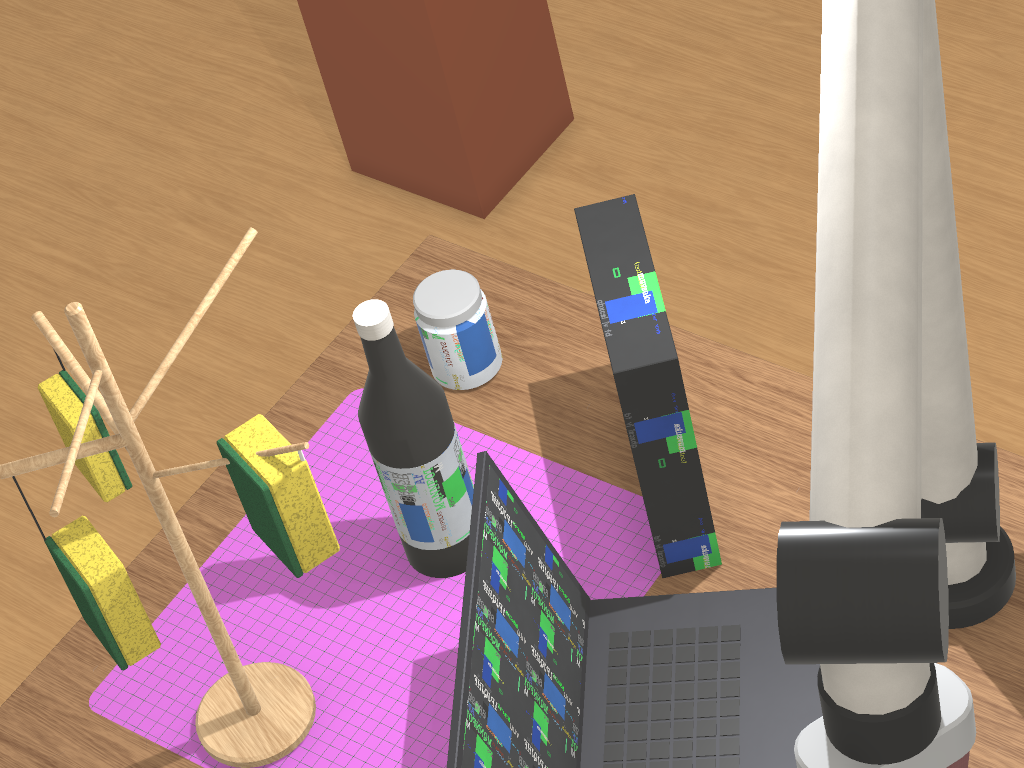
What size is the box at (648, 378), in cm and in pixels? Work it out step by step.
Actual size ≈ 32.8 cm
Endpoints: (606, 201), (694, 570)
Size in the image = √((694 - 606)² + (570 - 201)²) = 379 px
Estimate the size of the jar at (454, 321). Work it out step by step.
Actual size ≈ 11.4 cm
Endpoints: (440, 272), (473, 387)
Size in the image = √((473 - 440)² + (387 - 272)²) = 120 px
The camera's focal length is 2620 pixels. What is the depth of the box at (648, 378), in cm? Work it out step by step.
Distance from the camera = focal length · actual size / size in the image = 2620 · 32.8 / 379 = 226.7 cm
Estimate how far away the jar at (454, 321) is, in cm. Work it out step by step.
Distance from the camera = focal length · actual size / size in the image = 2620 · 11.4 / 120 = 248.9 cm
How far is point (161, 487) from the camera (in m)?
2.025
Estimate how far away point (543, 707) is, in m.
2.096
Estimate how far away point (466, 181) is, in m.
3.819
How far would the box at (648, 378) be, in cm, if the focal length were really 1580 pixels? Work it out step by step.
Distance from the camera = focal length · actual size / size in the image = 1580 · 32.8 / 379 = 136.7 cm
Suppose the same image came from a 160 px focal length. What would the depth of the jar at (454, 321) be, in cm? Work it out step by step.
Distance from the camera = focal length · actual size / size in the image = 160 · 11.4 / 120 = 15.2 cm
